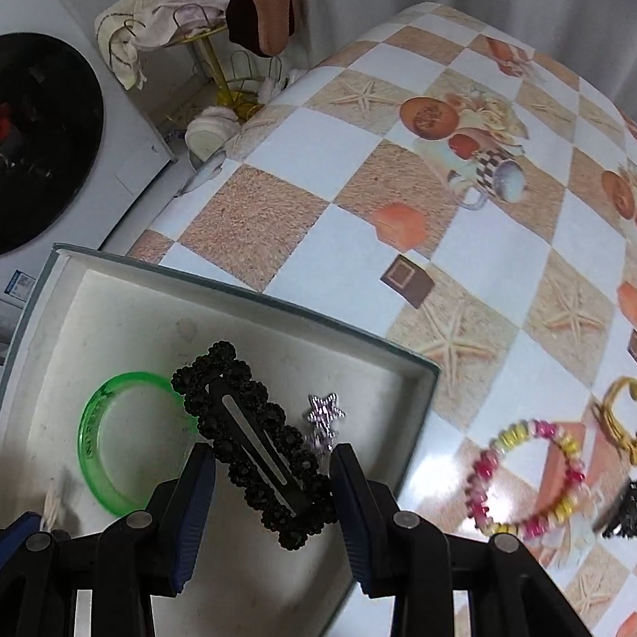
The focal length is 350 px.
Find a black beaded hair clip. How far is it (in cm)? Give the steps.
Position in the image: (297, 508)
Endpoints: (229, 465), (285, 425)
Size in pixels = √((285 - 229)² + (465 - 425)²) = 69 px
Physical size ≈ 2.6 cm
Depth = focal length × physical size / size in pixels = 350 × 2.6 / 69 = 13.2 cm
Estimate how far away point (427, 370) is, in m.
0.126
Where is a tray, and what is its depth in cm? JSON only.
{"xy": [256, 605], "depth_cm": 14.7}
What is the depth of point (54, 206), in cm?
62.4
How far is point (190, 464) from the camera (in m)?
0.105
